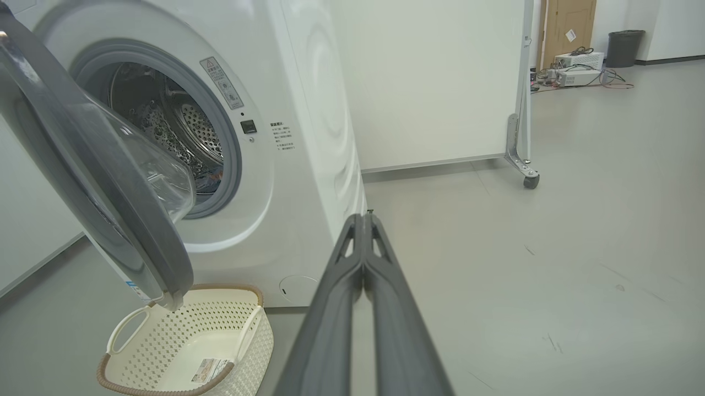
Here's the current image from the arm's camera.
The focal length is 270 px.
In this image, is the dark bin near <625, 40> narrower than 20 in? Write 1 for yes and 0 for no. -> 1
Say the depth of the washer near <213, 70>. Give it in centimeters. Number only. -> 40.4
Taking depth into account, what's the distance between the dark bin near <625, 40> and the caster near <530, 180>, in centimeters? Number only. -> 216.6
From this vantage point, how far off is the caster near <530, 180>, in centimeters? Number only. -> 96.3
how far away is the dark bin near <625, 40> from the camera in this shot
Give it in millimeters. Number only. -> 1964
